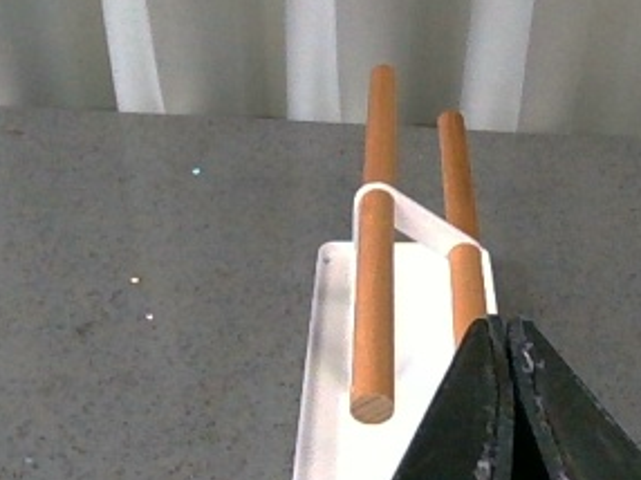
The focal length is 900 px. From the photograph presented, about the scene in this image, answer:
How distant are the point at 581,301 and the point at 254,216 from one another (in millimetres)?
223

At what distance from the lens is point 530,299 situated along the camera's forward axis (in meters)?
0.540

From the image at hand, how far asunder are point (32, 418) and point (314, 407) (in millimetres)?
141

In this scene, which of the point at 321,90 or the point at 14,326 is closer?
the point at 14,326

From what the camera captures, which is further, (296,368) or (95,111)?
(95,111)

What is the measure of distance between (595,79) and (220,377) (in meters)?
0.389

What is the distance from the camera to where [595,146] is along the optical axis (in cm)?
69.4

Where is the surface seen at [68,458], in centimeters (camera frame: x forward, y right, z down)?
(44.9, -11.9, 10.3)

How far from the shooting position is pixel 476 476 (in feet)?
0.241

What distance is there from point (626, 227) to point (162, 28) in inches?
14.46

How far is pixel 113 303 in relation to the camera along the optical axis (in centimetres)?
54.1

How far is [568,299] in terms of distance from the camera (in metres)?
0.539

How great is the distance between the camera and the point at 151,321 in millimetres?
527

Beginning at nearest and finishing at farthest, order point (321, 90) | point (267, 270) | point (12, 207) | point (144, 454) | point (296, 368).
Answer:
point (144, 454), point (296, 368), point (267, 270), point (12, 207), point (321, 90)

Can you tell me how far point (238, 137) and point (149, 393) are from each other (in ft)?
0.893

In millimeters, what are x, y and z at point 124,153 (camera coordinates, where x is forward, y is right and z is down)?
(683, -145, -65)

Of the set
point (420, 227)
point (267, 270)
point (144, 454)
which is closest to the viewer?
point (420, 227)

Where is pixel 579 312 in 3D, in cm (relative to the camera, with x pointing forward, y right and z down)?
(52.9, 15.5, 4.4)

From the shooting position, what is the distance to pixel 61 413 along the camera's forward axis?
472mm

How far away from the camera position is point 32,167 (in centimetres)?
66.8

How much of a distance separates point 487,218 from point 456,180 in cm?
18.1

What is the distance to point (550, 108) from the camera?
69.5 centimetres
